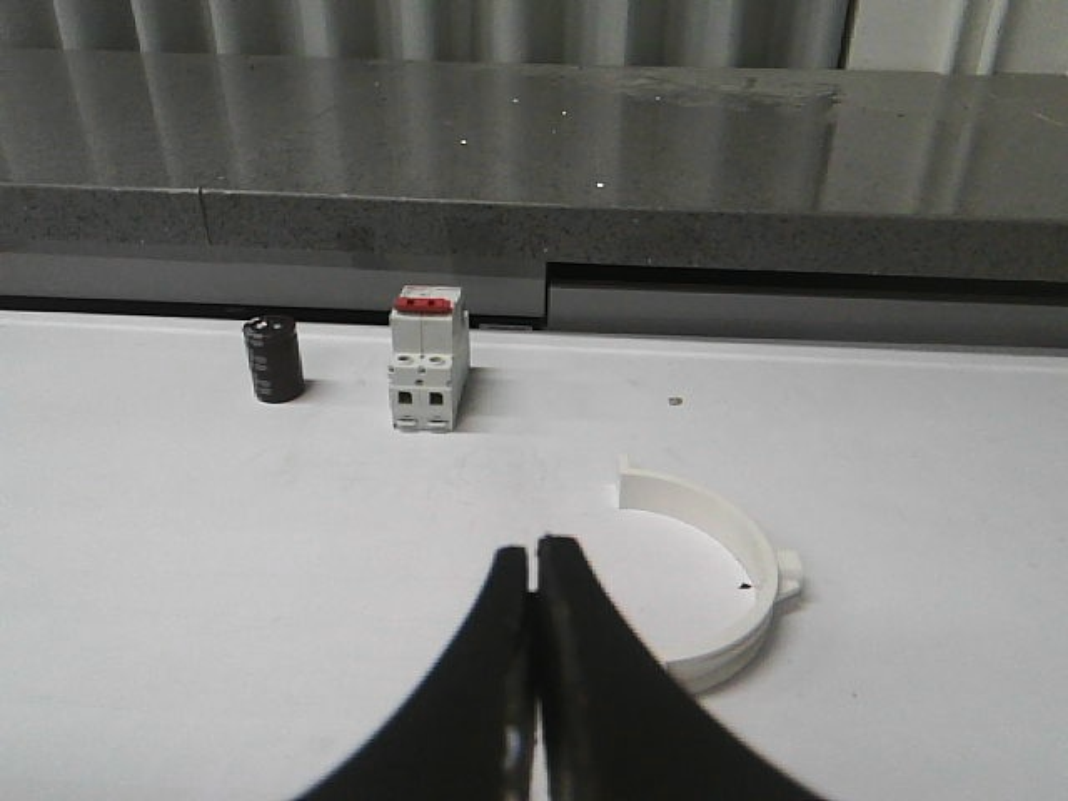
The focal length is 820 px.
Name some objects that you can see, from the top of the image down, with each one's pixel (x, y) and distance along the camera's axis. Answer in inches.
black cylinder: [271, 341], 18.9 in
white curved plastic part: [775, 576], 13.6 in

